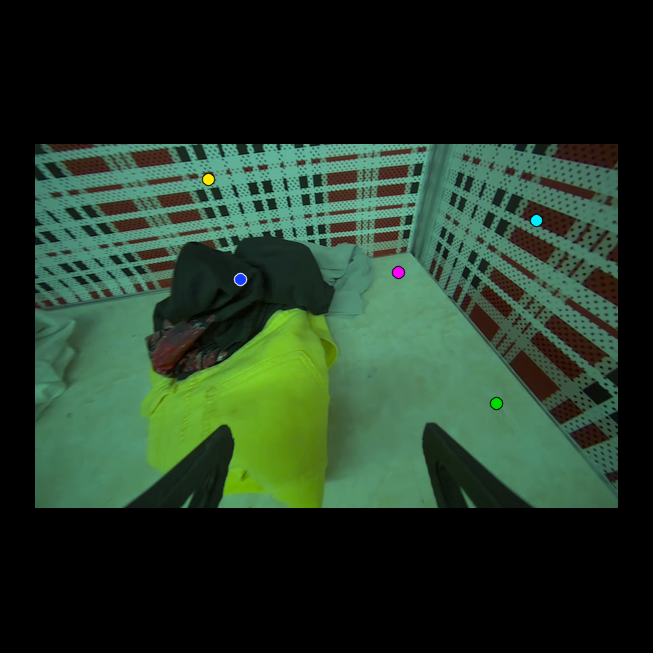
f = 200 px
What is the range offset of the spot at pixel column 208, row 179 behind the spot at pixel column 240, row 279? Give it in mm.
The additional distance from the camera to the spot at pixel column 208, row 179, beyond the spot at pixel column 240, row 279, is 200 mm.
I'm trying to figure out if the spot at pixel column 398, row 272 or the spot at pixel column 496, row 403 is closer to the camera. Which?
Of the spot at pixel column 398, row 272 and the spot at pixel column 496, row 403, the shallower in depth is the spot at pixel column 496, row 403.
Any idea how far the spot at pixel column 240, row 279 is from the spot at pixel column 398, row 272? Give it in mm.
As the crow flies, the spot at pixel column 240, row 279 to the spot at pixel column 398, row 272 is 375 mm.
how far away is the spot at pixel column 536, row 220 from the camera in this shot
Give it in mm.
Seen from the camera, the spot at pixel column 536, row 220 lies at a depth of 284 mm.
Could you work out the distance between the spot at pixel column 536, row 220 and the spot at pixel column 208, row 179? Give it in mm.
The distance of the spot at pixel column 536, row 220 from the spot at pixel column 208, row 179 is about 572 mm.
